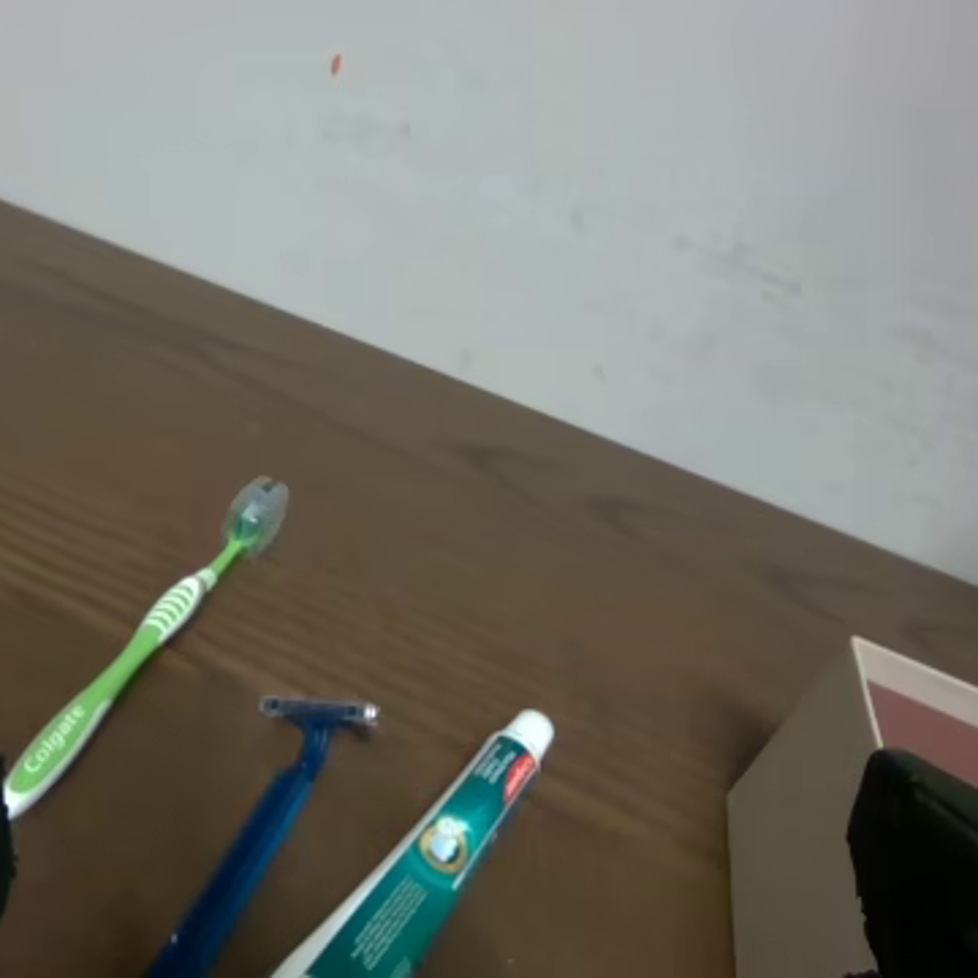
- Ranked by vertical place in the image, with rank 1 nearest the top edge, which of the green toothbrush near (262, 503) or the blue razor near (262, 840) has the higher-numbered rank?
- The blue razor.
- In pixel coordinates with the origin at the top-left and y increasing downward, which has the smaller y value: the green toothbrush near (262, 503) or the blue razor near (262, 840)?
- The green toothbrush.
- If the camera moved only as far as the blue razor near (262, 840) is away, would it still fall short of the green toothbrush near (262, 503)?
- Yes.
